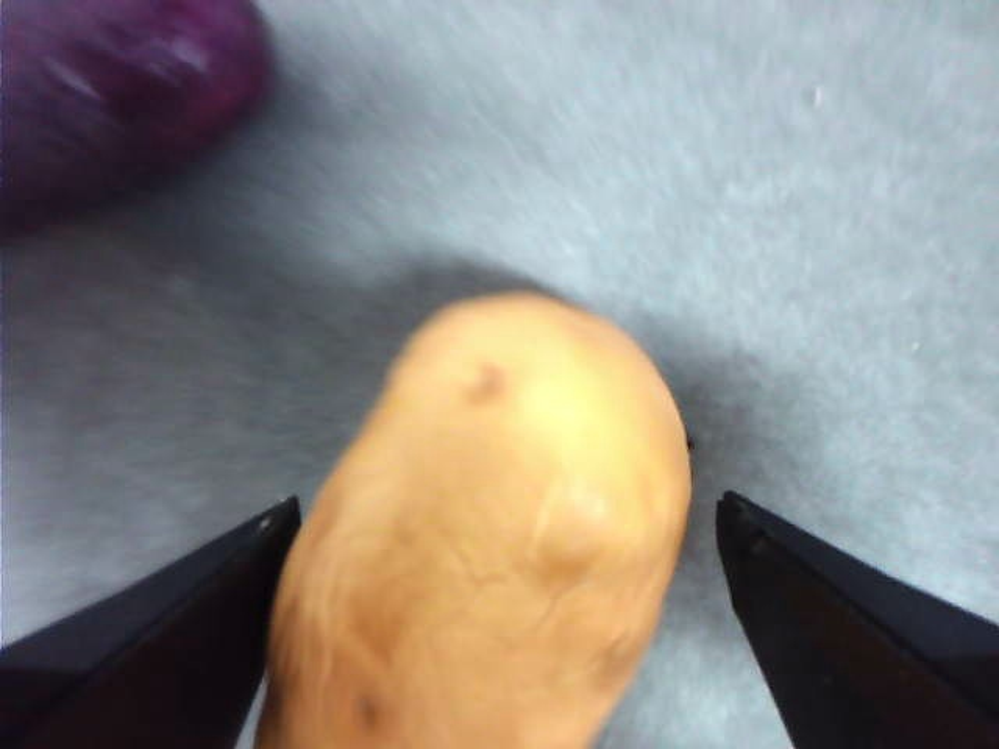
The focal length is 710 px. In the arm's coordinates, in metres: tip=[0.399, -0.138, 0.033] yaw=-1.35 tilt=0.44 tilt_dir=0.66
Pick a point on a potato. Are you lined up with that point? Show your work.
Potato: at (486, 529)
Going straight down, the gripper lands at: (510, 519)
Gap right in the picture: about 0.004 m
Gap up in the picture: about 0.004 m
Picture right, in the arm's axes = (cos(yaw), sin(yaw)) = (cos(-1.35), sin(-1.35)) = (0.219, -0.976)
Picture up, in the arm's axes = (-sin(yaw), cos(yaw)) = (0.976, 0.219)
Move = gap right * picture right + gap up * picture up = 0.004 * (0.219, -0.976) + 0.004 * (0.976, 0.219) = (0.005, -0.003) m
Goal = tip + move = (0.399, -0.138) + (0.005, -0.003) = (0.404, -0.141) m
Distance to move = sqrt(0.005^2 + (-0.003)^2) = 0.006 m
Lined up (within 0.02 m)? 0.006 < 0.02, so yes
